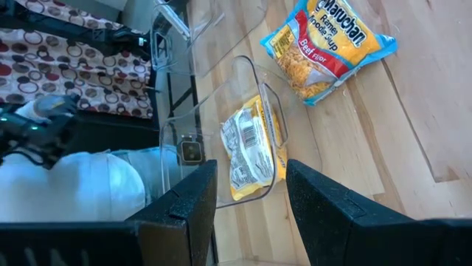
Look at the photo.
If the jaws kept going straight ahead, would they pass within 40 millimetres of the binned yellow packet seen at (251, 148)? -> No.
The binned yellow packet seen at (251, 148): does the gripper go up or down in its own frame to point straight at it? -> down
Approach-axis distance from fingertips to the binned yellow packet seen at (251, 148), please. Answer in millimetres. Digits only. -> 219
